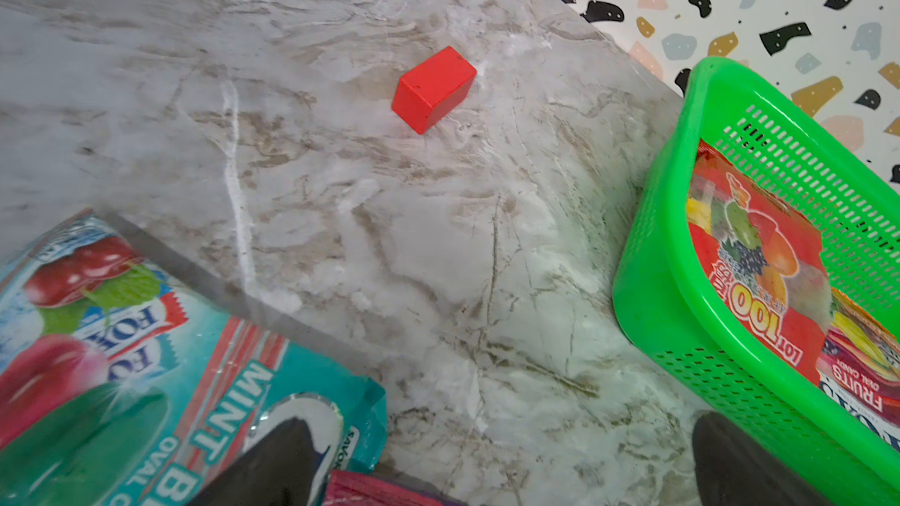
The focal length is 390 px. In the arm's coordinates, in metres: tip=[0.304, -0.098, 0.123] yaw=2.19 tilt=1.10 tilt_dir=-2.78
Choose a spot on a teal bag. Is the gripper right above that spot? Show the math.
Teal bag: pixel (69, 364)
Spot straight below the gripper: (391, 458)
Offset right in the image ≈ -0.116 m
Offset up in the image ≈ 0.023 m
Image right, in the arm's axes = (cos(yaw), sin(yaw)) = (cos(2.19), sin(2.19)) = (-0.580, 0.814)
Image up, in the arm's axes = (-sin(yaw), cos(yaw)) = (-0.814, -0.580)
Move = offset right × image right + offset up × image up = -0.116 × (-0.580, 0.814) + 0.023 × (-0.814, -0.580) = (0.049, -0.108) m
New position = tip + move = (0.304, -0.098) + (0.049, -0.108) = (0.353, -0.206) m
Distance to move = √(0.049² + (-0.108)²) = 0.119 m
Lined up (within 0.02 m)? 0.119 ≥ 0.02, so no
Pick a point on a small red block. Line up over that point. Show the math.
Small red block: pixel (433, 89)
Spot straight below the gripper: (391, 458)
Offset right in the image ≈ -0.010 m, after correcting for the viewing angle (in raw pixels, the point is right of the landing spot)
Offset up in the image ≈ 0.193 m
Image right, in the arm's axes = (cos(yaw), sin(yaw)) = (cos(2.19), sin(2.19)) = (-0.580, 0.814)
Image up, in the arm's axes = (-sin(yaw), cos(yaw)) = (-0.814, -0.580)
Move = offset right × image right + offset up × image up = -0.010 × (-0.580, 0.814) + 0.193 × (-0.814, -0.580) = (-0.151, -0.120) m
New position = tip + move = (0.304, -0.098) + (-0.151, -0.120) = (0.153, -0.218) m
Distance to move = √((-0.151)² + (-0.120)²) = 0.193 m
Lined up before the move (within 0.02 m)? 0.193 ≥ 0.02, so no
